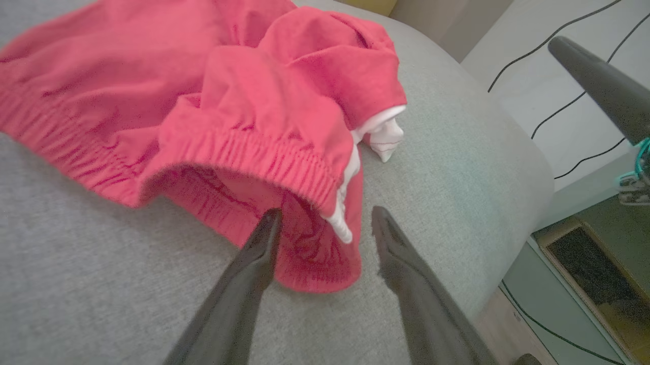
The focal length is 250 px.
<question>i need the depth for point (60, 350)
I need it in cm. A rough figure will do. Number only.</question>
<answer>8</answer>
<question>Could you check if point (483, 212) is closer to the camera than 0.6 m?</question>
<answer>Yep</answer>
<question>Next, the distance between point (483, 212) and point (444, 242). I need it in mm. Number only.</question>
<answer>88</answer>
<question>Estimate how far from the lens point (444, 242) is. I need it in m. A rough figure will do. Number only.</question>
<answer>0.21</answer>
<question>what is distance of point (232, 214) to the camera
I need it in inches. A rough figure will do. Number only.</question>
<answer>5</answer>
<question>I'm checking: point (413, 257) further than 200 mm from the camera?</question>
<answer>Nope</answer>
